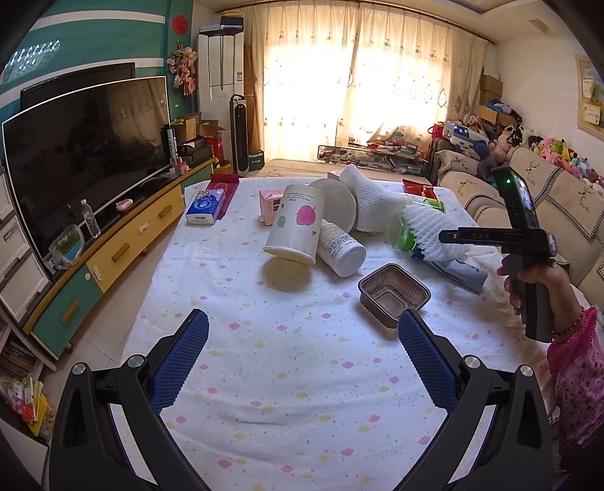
**Question:** What's the depth to the point at (390, 373)?
**Answer:** The point at (390, 373) sits about 0.19m away.

**Question:** Tell me the distance between the point at (390, 373) and the point at (374, 212).
**Answer:** I'd say 0.22m.

**Question:** What's the camera's distance to the point at (319, 128)?
**Answer:** The depth is 2.55m.

**Question:** I'd like to know the distance between the point at (456, 251) and the point at (319, 128).
**Answer:** Close to 2.70m.

**Question:** Which is nearer in depth, the point at (268, 139) or the point at (456, 251)?
**Answer:** The point at (456, 251).

**Question:** what is distance of the point at (374, 159) to the camera
**Answer:** The point at (374, 159) sits about 2.35m away.

**Question:** What's the length of the vector from the point at (268, 139) to the point at (374, 159)?
**Answer:** About 1.32m.

